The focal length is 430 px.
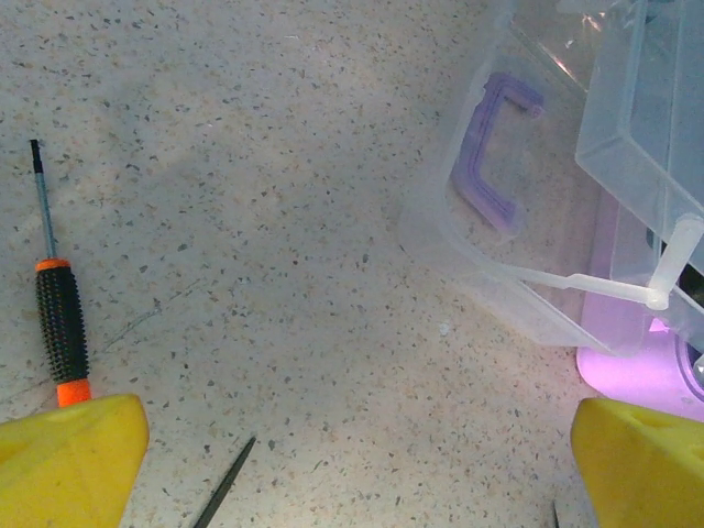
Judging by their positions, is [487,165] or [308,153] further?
[487,165]

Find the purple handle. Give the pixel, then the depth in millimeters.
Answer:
(472, 149), 290 millimeters

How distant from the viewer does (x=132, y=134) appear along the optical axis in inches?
7.61

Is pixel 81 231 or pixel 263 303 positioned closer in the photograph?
pixel 81 231

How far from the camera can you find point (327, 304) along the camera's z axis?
0.22 m

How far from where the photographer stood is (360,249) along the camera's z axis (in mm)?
237

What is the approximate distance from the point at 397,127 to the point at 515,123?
115 mm

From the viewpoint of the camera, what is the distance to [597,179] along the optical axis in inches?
6.49

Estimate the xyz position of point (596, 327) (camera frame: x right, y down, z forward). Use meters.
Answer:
(0.164, 0.043, 0.284)

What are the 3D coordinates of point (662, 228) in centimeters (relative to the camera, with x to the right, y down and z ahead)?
(12.5, -1.4, 17.0)

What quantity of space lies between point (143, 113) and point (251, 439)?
15.6cm

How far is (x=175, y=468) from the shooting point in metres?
0.17

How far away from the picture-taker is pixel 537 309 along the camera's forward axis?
22.2cm

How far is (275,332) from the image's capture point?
20.3cm

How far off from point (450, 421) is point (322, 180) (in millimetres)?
151

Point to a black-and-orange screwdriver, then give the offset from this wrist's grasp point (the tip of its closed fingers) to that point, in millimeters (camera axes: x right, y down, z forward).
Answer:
[61, 325], offset (-106, -12, 60)

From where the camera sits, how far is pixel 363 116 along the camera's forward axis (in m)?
0.26

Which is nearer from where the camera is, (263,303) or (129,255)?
(129,255)

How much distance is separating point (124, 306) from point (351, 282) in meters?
0.11
